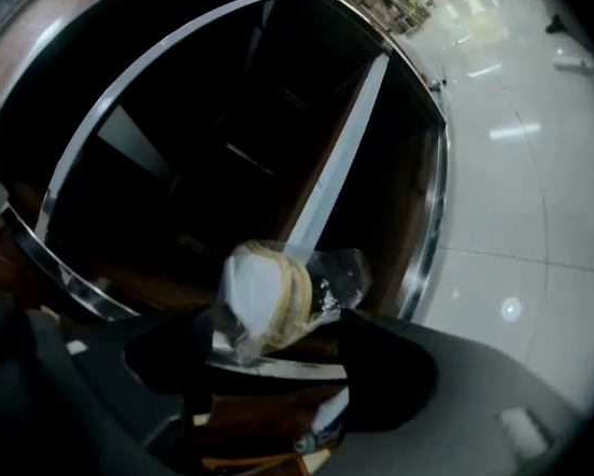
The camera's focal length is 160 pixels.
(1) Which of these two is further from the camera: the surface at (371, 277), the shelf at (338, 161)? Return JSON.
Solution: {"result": "surface at (371, 277)"}
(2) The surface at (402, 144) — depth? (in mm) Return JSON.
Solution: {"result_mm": 498}
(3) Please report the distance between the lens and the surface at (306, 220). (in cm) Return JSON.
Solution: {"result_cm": 22.1}
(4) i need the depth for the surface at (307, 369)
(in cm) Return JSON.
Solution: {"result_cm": 18.4}
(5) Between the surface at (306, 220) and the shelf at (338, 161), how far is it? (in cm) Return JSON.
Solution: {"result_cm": 10.5}
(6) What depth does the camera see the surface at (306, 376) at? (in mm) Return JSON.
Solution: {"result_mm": 180}
